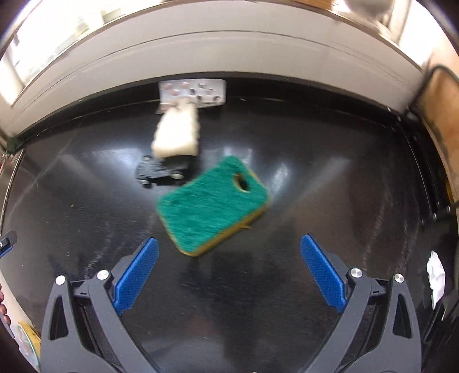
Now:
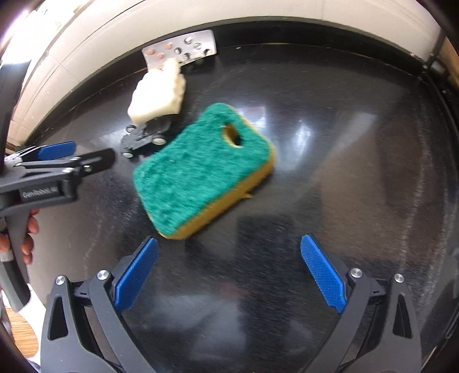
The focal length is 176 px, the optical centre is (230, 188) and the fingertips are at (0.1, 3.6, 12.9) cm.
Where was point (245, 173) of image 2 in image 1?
[250, 210]
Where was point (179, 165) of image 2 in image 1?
[199, 200]
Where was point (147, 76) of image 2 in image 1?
[169, 115]
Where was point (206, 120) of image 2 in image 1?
[221, 167]
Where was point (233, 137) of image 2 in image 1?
[241, 183]
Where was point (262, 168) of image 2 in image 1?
[261, 208]
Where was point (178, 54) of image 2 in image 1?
[191, 95]
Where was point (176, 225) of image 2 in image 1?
[197, 244]
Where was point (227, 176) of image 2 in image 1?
[237, 212]
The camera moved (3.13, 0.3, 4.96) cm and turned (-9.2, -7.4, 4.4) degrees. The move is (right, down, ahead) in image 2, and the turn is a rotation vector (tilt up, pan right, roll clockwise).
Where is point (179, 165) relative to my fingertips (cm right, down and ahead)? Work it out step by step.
Same point in image 1: (199, 200)
Lens distortion: small
Without the rotation = (199, 200) rotated by (9.2, 7.4, -4.4) degrees = (222, 173)
Disparity in x = 222 - 179 = 43 px
Pixels from centre = 222 - 230 = -8 px
Depth = (focal length · move right - pixels from centre · move ahead) / disparity = (176 · 3.13 - (-8) · 4.96) / 43 = (550.88 - (-39.68)) / 43 = 590.56 / 43 = 13.7 cm
Right of the camera = (x - centre x) · depth / focal length = (179 - 230) · 13.7 / 176 = -4.0 cm
Down from the camera = (y - centre y) · depth / focal length = (165 - 188) · 13.7 / 176 = -1.8 cm
Offset = (right, down, depth) - fingertips = (-4.0, -1.8, 13.7) - (0.1, 3.6, 12.9) = (-4.1, -5.4, 0.8) cm
Is that point where the fingertips would close? no
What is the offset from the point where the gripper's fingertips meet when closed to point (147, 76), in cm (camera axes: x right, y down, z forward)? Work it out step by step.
Same point in image 1: (169, 115)
Lens distortion: too large to triangulate
Estimated depth ≈ 17.1 cm
Right of the camera ≈ -10.5 cm
Down from the camera ≈ -14.2 cm
Offset = (right, down, depth) - fingertips = (-10.5, -14.2, 17.1) - (0.1, 3.6, 12.9) = (-10.6, -17.8, 4.2) cm
Is that point where the fingertips would close? no
